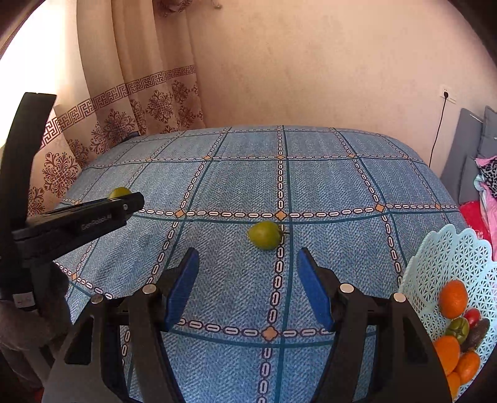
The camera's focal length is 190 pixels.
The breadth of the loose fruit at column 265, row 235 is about 3.1cm.
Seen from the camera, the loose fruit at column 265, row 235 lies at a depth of 17.7cm.
